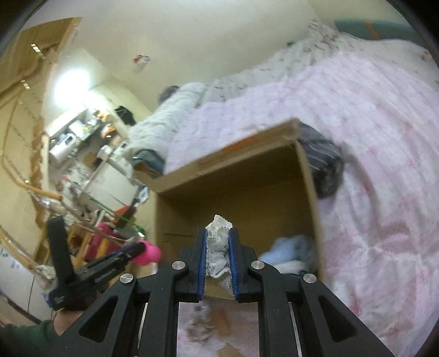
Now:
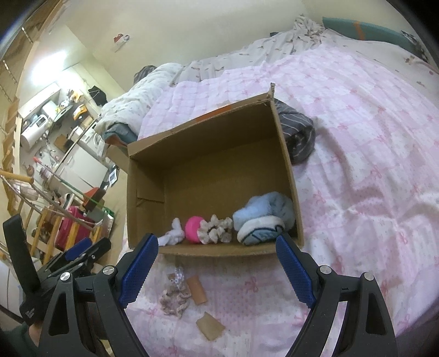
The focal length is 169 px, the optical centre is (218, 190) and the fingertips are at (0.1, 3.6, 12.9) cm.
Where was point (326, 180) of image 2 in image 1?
[354, 215]
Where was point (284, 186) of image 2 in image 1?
[311, 225]
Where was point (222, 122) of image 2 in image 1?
[248, 163]
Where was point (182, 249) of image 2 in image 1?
[208, 287]
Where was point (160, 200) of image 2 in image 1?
[189, 233]
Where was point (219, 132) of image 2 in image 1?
[245, 171]
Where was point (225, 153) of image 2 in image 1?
[253, 189]
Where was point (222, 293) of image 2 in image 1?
[245, 327]
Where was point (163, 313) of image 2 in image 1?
[188, 340]
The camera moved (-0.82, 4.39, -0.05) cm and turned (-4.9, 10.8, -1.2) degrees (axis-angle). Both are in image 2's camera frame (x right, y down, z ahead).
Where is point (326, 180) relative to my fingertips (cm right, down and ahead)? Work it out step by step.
Same point in image 1: (354, 215)
Lens distortion: too large to triangulate
Depth by eye ≈ 25.1 cm
Right of the camera ≈ 19.0 cm
Down from the camera ≈ -1.8 cm
From the fingertips = (right, down, depth) - fingertips = (19.0, -1.8, 25.1) - (0.1, 3.6, 12.9) = (18.9, -5.4, 12.2) cm
Would closing now pinch that exact spot? no
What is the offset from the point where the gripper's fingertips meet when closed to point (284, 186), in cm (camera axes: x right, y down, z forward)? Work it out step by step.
Same point in image 1: (311, 225)
Lens distortion: too large to triangulate
Depth by eye ≈ 26.2 cm
Right of the camera ≈ 10.9 cm
Down from the camera ≈ -0.7 cm
From the fingertips = (right, down, depth) - fingertips = (10.9, -0.7, 26.2) - (0.1, 3.6, 12.9) = (10.8, -4.3, 13.3) cm
Would closing now pinch that exact spot? no
